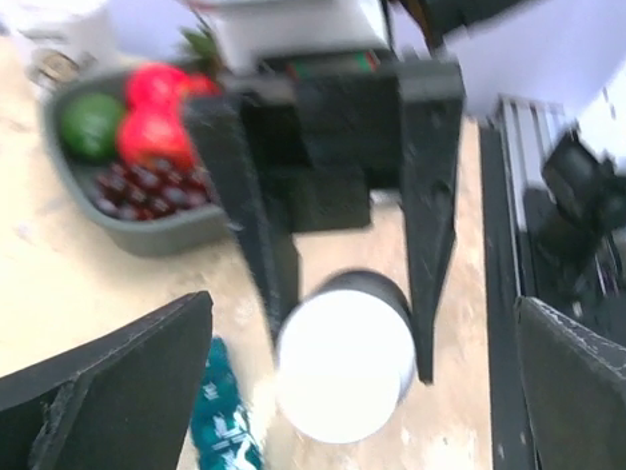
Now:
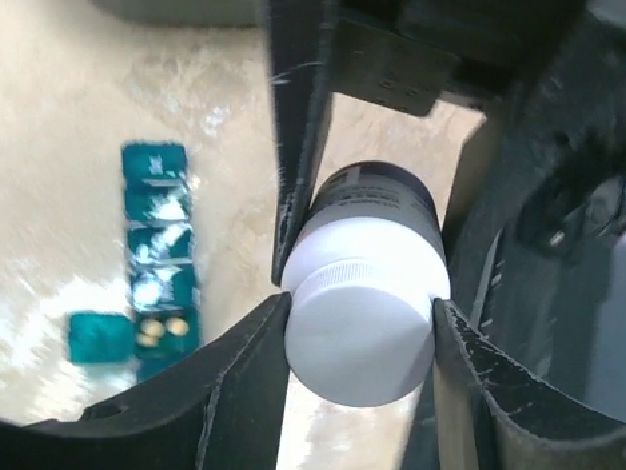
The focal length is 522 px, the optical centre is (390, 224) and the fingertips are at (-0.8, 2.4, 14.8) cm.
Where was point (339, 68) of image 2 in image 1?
[287, 212]
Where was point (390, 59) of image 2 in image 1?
[316, 190]
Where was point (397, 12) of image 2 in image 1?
[306, 156]
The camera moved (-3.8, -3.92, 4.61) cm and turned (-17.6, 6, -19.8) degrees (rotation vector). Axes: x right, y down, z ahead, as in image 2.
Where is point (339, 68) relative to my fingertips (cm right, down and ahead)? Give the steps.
Match in image 1: (287, 212)
Lens distortion: small
Corrected for the turn = (287, 212) rotated by (17.6, -6, 19.8) degrees = (261, -3)
Shift in x = 261 - 339 = -78 px
Pixels from centre = 261 - 390 = -129 px
Depth = (focal length × move right - pixels from centre × move ahead) / shift = (522 × (-3.8) - (-129) × 4.61) / (-78) = (-1983.6 - (-594.69)) / (-78) = -1388.91 / (-78) = 17.8 cm
Right of the camera = (x - centre x) × depth / focal length = (339 - 390) × 17.8 / 522 = -1.7 cm
Down from the camera = (y - centre y) × depth / focal length = (68 - 224) × 17.8 / 522 = -5.3 cm
From the fingertips = (right, down, depth) - fingertips = (-1.7, -5.3, 17.8) - (-0.8, 2.4, 14.8) = (-0.9, -7.7, 3.0) cm
Between the fingers? no
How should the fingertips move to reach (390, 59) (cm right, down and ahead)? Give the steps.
Match in image 1: (316, 190)
Lens distortion: small
Corrected for the turn = (316, 190) rotated by (17.6, -6, 19.8) degrees = (299, -15)
Shift in x = 299 - 390 = -91 px
Pixels from centre = 299 - 390 = -91 px
Depth = (focal length × move right - pixels from centre × move ahead) / shift = (522 × (-3.8) - (-91) × 4.61) / (-91) = (-1983.6 - (-419.51)) / (-91) = -1564.09 / (-91) = 17.2 cm
Right of the camera = (x - centre x) × depth / focal length = (390 - 390) × 17.2 / 522 = 0.0 cm
Down from the camera = (y - centre y) × depth / focal length = (59 - 224) × 17.2 / 522 = -5.4 cm
From the fingertips = (right, down, depth) - fingertips = (0.0, -5.4, 17.2) - (-0.8, 2.4, 14.8) = (0.8, -7.8, 2.4) cm
Between the fingers? no
